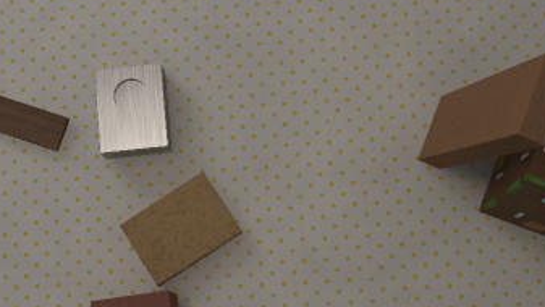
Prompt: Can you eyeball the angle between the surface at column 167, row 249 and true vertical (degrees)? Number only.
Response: 90

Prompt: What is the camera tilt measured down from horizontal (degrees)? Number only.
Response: 78

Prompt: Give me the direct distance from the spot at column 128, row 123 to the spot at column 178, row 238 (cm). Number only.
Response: 10

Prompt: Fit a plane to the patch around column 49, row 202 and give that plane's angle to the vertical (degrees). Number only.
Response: 90

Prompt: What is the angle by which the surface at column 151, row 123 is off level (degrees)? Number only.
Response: 0

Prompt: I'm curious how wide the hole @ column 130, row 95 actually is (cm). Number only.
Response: 3

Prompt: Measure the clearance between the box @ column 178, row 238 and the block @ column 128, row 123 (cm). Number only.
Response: 3

